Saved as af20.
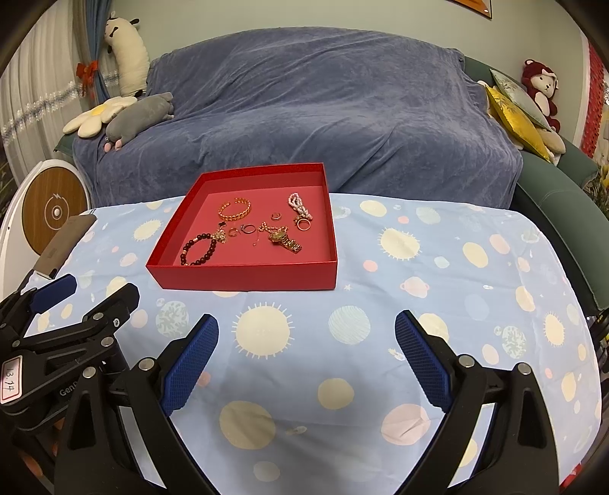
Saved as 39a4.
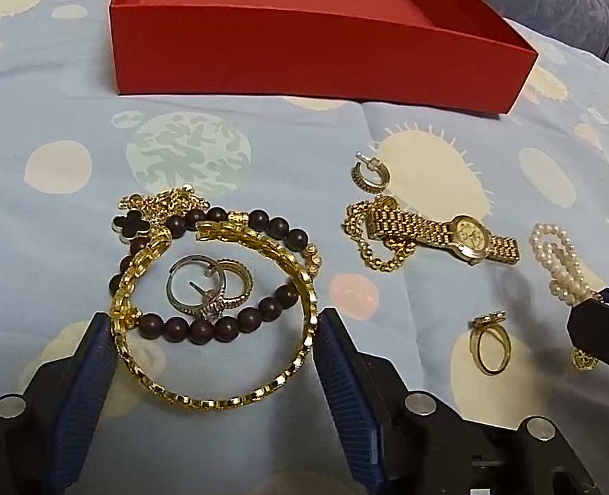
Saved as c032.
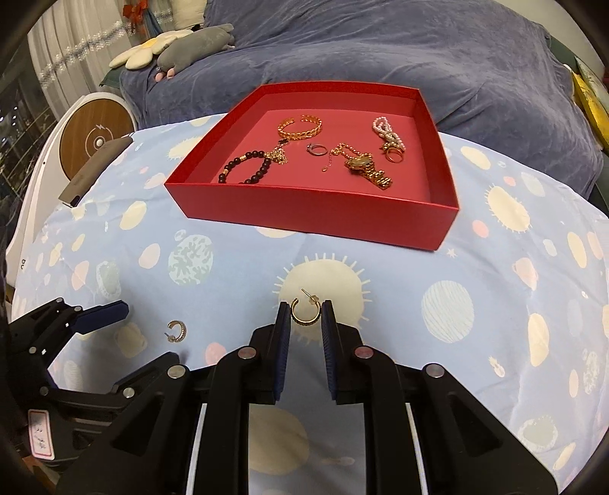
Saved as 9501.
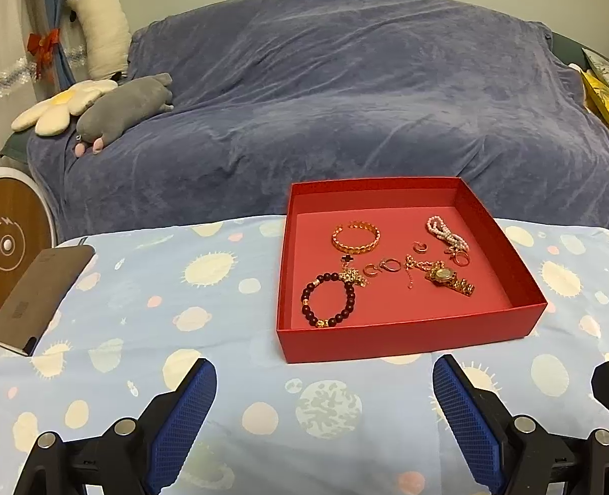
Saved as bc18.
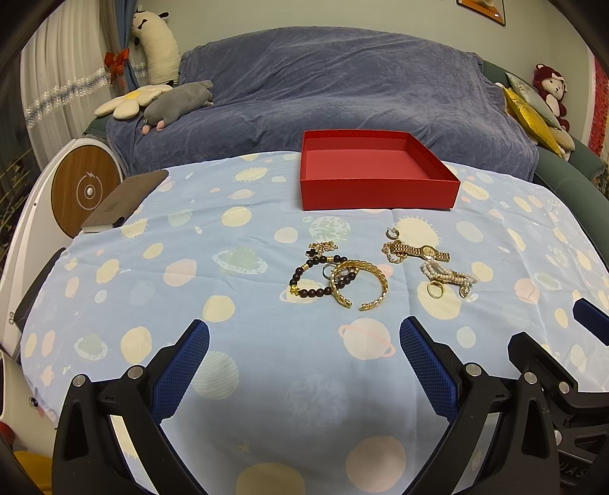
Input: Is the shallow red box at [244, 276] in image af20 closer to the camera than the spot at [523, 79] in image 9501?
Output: Yes
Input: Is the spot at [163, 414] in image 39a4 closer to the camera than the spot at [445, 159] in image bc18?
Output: Yes
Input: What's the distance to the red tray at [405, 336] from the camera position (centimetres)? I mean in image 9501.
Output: 23.3 cm
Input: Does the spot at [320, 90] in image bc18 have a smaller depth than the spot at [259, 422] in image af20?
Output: No
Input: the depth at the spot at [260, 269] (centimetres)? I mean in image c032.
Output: 17.9 cm
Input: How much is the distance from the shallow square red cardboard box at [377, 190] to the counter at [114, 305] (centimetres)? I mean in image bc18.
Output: 38.5 cm
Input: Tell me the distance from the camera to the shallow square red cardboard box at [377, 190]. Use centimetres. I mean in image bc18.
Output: 30.5 cm
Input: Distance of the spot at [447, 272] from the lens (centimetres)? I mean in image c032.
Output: 15.9 cm
